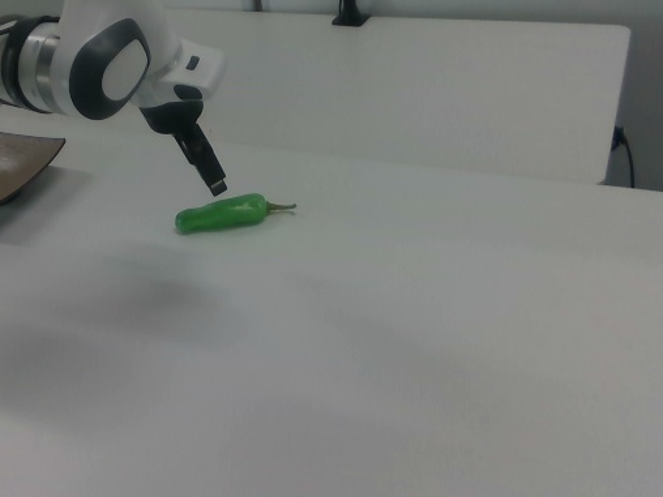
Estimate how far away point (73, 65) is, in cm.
78.4
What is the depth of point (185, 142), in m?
0.975
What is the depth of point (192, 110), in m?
0.957
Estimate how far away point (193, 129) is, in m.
0.971
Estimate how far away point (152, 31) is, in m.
0.859
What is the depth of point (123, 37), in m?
0.809
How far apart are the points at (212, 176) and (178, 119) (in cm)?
8.6
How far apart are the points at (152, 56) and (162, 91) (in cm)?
4.5
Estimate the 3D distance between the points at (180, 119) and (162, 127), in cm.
2.5
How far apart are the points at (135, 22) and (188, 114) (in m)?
0.154
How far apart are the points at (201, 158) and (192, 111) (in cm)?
5.8
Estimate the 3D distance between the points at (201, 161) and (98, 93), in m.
0.204
